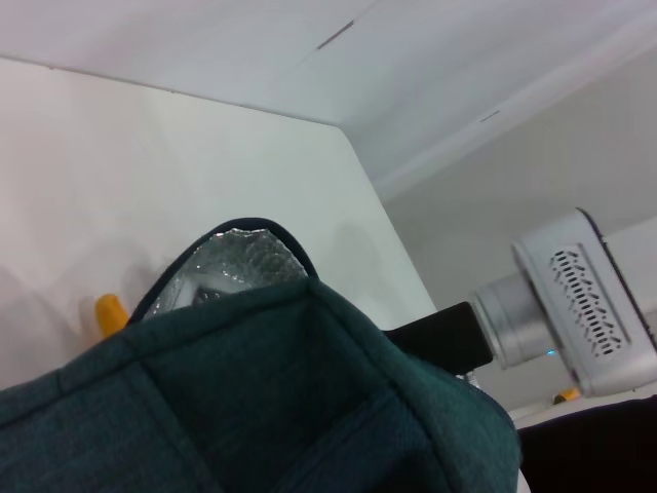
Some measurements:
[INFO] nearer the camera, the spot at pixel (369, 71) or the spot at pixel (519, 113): the spot at pixel (369, 71)
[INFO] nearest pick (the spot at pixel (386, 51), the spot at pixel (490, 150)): the spot at pixel (386, 51)
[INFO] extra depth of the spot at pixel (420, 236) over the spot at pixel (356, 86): 0.761 m
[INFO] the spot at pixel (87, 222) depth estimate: 0.398 m
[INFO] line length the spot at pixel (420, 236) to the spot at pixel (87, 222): 1.167 m
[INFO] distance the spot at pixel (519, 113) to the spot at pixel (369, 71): 0.670 m
